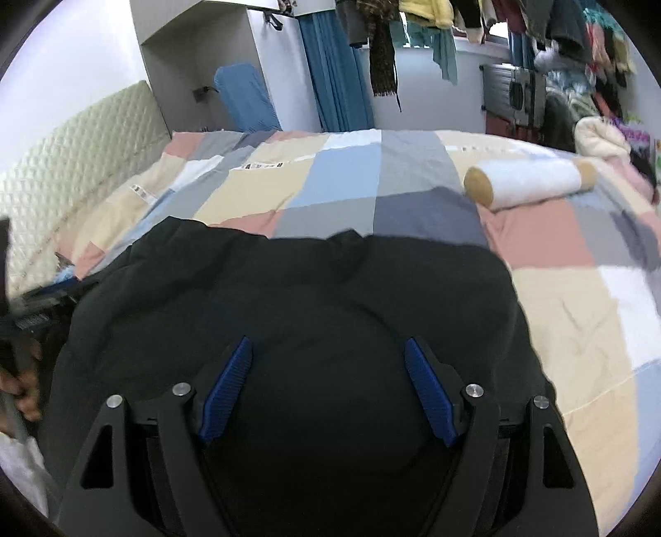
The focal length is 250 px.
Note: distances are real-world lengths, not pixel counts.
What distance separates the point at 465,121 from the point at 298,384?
2324 millimetres

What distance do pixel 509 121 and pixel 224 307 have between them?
1867 millimetres

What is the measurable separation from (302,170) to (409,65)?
69.31 inches

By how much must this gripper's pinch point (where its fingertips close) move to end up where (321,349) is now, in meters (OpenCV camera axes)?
(-0.004, -0.001, -0.017)

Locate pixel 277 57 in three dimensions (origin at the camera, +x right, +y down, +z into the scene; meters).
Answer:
(-0.306, -1.278, 1.095)

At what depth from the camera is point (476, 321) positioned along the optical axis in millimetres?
117

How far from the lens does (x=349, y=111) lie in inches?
69.00

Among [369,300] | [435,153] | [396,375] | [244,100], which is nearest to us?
[396,375]

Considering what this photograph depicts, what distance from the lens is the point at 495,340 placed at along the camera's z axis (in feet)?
0.357

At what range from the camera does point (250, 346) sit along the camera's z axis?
0.363 feet

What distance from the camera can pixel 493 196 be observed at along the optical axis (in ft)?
1.009

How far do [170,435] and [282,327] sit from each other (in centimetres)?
8.1

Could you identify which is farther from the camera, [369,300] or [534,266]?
[534,266]

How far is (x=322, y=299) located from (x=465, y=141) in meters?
0.682

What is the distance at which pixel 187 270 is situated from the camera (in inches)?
5.97

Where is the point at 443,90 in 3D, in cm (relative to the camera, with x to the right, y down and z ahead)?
(92.5, -144.8, 150.2)

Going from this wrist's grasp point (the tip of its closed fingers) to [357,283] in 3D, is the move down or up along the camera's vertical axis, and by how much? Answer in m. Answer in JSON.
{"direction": "up", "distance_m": 0.030}

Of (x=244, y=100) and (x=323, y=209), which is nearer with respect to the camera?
(x=323, y=209)

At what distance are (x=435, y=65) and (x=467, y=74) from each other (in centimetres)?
26.9

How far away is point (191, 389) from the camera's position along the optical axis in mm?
67

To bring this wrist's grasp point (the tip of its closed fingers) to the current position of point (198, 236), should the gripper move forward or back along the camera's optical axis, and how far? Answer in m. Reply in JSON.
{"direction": "forward", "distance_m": 0.043}

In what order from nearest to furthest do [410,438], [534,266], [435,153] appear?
[410,438] → [534,266] → [435,153]

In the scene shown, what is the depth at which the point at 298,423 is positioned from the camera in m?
0.085

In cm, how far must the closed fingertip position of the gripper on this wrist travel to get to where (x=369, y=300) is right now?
2.9

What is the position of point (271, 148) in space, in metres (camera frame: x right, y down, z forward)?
(-0.180, -0.389, 0.723)

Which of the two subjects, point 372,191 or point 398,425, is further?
point 372,191

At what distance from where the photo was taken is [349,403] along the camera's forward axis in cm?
9.1
